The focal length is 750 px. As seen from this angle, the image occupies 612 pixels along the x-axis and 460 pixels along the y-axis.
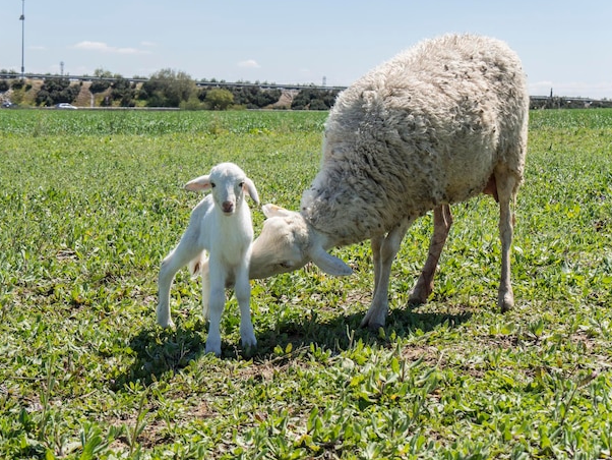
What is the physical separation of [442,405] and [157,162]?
10645mm

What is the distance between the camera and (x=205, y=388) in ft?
14.2

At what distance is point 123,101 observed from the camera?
244 ft

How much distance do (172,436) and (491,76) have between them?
3.91m

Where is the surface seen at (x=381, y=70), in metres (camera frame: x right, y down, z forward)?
(0.59, -1.24, 5.81)

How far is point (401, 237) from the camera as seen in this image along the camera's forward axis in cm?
561

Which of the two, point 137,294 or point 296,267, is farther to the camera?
point 137,294

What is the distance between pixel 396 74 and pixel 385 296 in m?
1.68

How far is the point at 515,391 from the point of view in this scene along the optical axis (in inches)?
170

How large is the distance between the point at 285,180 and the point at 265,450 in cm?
795

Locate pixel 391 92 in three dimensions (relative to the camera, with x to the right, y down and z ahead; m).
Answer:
(0.63, -1.02, 5.53)

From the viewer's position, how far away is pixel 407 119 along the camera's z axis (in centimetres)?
539

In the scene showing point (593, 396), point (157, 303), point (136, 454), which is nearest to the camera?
point (136, 454)

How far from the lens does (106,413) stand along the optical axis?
405cm

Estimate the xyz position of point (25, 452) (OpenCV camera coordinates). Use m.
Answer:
(-1.33, 1.06, 3.56)

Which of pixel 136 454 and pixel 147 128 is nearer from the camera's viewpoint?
pixel 136 454

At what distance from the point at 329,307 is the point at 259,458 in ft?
8.62

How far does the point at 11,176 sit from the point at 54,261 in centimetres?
500

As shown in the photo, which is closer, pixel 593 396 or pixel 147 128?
pixel 593 396

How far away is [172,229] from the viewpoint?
802cm

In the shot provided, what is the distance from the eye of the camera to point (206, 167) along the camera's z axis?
13.2 metres

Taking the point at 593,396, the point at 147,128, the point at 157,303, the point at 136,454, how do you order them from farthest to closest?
the point at 147,128, the point at 157,303, the point at 593,396, the point at 136,454

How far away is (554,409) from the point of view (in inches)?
157
